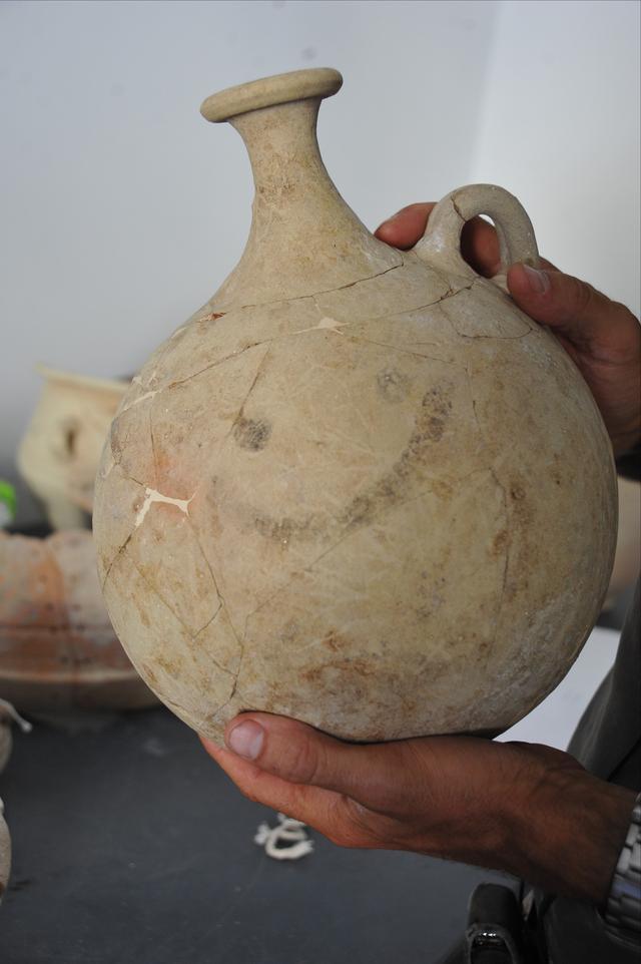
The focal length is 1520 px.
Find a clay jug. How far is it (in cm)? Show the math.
Position in the image: (355, 470)
Endpoints: (314, 74), (380, 736)
Size in the image = sqrt((380 - 314)**2 + (736 - 74)**2) = 665 px
True size ~ 29.0 cm
Depth = focal length * true size / size in the image = 1520 * 29.0 / 665 = 66.3 cm
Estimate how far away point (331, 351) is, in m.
0.661
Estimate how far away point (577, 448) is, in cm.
68.0
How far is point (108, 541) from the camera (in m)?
0.697
